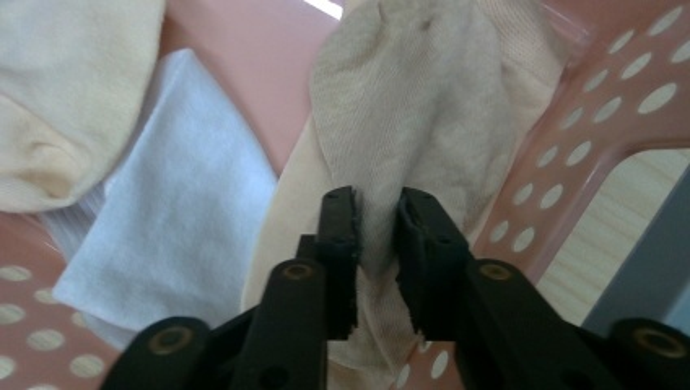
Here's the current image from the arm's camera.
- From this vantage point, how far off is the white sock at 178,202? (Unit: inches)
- Approx. 4.7 in.
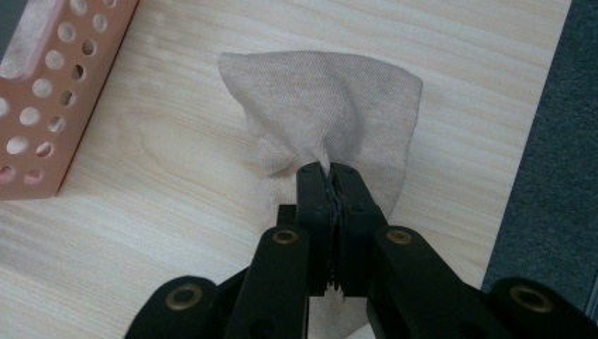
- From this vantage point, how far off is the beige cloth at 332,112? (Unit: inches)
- Approx. 4.7 in.
